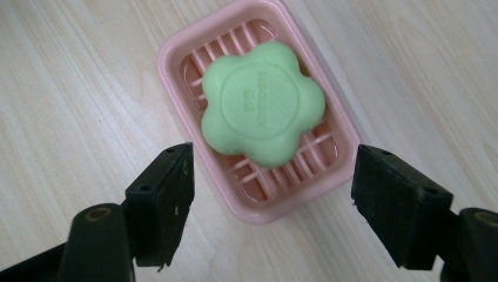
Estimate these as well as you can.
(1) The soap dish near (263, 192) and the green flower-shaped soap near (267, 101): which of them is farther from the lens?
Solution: The soap dish
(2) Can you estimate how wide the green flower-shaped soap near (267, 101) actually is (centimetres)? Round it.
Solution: ~6 cm
